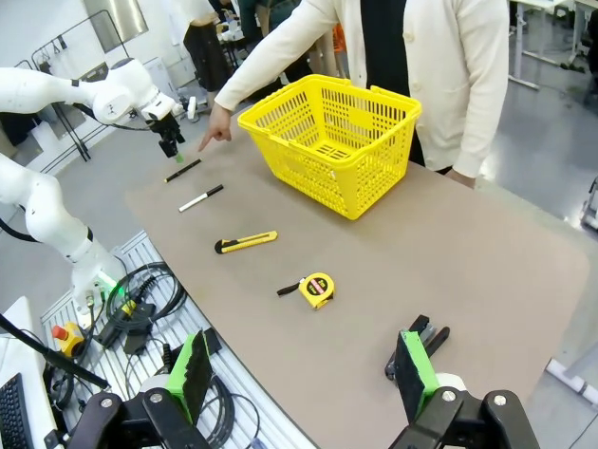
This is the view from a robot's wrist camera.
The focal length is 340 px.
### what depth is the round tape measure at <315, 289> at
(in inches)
24.2 in.

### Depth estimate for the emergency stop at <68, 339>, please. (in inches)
30.5 in.

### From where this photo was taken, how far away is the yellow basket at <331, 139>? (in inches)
36.3 in.

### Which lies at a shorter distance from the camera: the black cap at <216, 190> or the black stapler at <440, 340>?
The black stapler.

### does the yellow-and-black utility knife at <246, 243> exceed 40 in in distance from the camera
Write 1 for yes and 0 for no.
0

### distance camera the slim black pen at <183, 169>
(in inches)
40.7 in.

